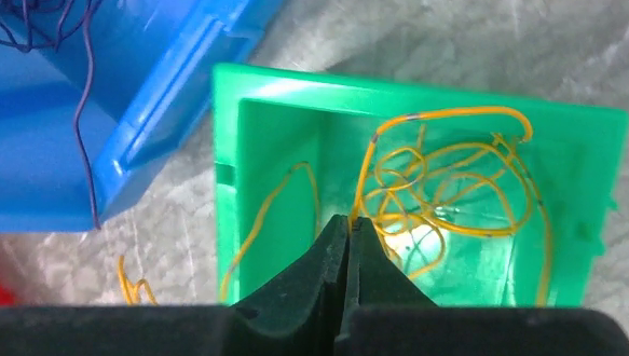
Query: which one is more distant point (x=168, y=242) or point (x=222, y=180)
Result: point (x=168, y=242)
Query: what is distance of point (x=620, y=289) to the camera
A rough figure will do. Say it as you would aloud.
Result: two hundred three millimetres
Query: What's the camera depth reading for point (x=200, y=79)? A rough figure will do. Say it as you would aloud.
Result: one hundred ninety millimetres
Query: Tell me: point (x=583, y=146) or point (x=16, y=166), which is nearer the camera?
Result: point (x=583, y=146)
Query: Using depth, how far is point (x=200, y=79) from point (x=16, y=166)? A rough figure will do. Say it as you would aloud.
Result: eighty-one millimetres
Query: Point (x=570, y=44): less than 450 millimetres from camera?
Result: yes
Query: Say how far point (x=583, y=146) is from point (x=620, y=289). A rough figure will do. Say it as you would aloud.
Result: one hundred twenty-six millimetres
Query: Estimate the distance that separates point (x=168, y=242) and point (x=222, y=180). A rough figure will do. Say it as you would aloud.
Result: one hundred thirty-five millimetres
